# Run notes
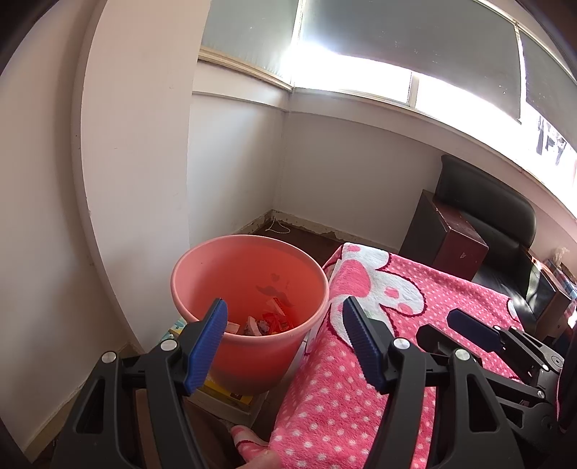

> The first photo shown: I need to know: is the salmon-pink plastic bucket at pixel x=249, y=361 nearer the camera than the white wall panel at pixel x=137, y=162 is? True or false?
true
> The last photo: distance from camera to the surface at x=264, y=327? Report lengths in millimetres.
approximately 442 mm
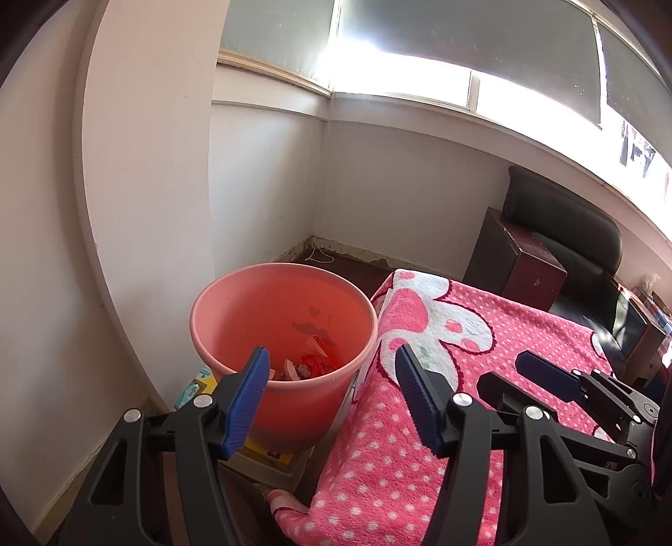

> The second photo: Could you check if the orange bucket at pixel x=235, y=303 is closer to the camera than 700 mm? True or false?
true
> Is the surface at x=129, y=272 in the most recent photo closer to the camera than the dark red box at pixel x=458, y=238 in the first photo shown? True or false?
true
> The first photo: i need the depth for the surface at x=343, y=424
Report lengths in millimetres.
approximately 165 mm
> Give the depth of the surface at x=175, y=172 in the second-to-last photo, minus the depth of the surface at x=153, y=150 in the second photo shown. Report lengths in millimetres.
149 mm
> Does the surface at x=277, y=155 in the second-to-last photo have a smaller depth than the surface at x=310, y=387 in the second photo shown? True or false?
false
